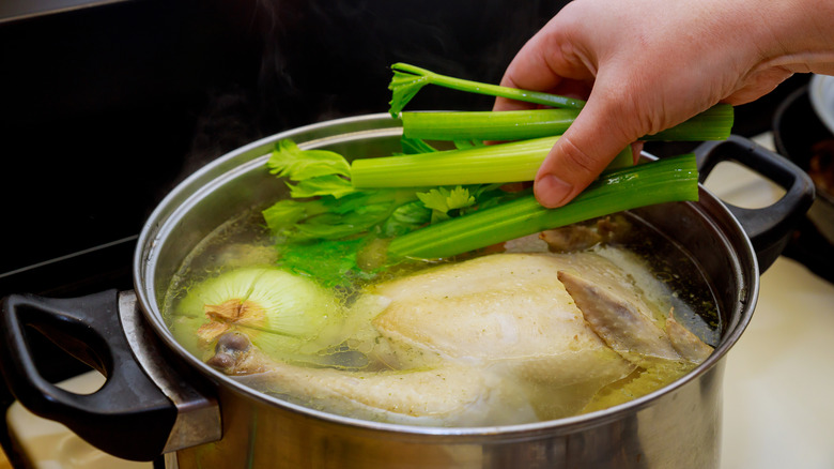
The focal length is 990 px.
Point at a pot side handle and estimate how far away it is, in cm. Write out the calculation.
Location: (773, 215)
Edge pixels: (728, 138), (789, 239)
Size in pixels = sqrt((789 - 728)^2 + (239 - 138)^2) = 118 px
Real size ≈ 5.2 cm
Distance from the camera = focal length * real size / size in pixels = 990 * 5.2 / 118 = 43.6 cm
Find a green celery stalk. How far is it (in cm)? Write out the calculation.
Location: (549, 126)
Edge pixels: (404, 126), (731, 126)
Size in pixels = 731 - 404 = 327 px
Real size ≈ 14.8 cm
Distance from the camera = focal length * real size / size in pixels = 990 * 14.8 / 327 = 44.8 cm
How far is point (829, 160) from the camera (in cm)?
61.4
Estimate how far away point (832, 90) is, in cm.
60.7
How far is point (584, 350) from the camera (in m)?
0.408
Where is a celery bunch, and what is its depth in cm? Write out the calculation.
Location: (452, 185)
Edge pixels: (263, 214), (725, 137)
Size in pixels = sqrt((725 - 263)^2 + (214 - 137)^2) = 468 px
Real size ≈ 21.4 cm
Distance from the camera = focal length * real size / size in pixels = 990 * 21.4 / 468 = 45.3 cm
